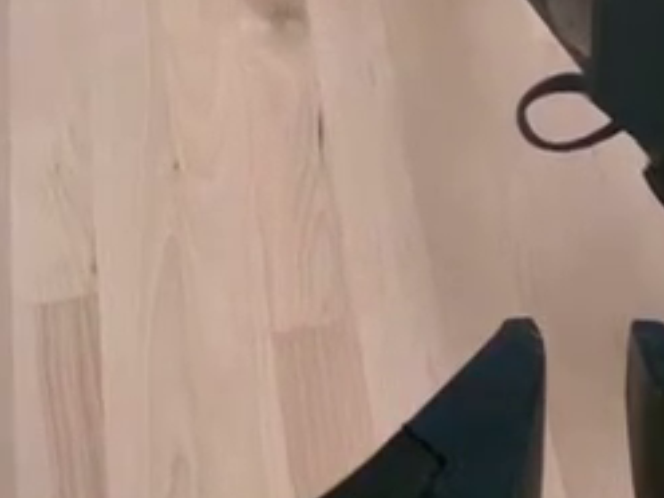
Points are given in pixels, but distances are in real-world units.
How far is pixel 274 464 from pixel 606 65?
310 millimetres

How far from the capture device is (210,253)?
0.526 metres

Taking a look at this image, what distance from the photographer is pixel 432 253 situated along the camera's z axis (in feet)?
1.672

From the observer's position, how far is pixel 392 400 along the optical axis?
482 mm

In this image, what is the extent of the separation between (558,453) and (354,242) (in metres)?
0.168

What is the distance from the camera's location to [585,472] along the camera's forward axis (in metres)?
0.453

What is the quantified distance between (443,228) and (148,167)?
0.181 meters

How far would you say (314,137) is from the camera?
1.790 ft

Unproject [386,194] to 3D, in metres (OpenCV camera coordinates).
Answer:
(0.035, -0.033, 0.527)

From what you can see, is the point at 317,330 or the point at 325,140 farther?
the point at 325,140

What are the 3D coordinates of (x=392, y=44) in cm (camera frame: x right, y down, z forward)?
(4.0, -13.3, 56.4)

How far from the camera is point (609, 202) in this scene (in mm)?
509

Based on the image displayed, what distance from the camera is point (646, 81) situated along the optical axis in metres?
0.242

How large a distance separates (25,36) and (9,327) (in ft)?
0.636

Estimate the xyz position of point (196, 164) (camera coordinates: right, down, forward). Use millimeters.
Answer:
(-78, -51, 548)

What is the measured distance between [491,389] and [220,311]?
0.433m

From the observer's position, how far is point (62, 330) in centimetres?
52.0

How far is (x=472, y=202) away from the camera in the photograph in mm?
519

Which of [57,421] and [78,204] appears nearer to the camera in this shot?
[57,421]

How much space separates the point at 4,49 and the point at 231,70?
144mm
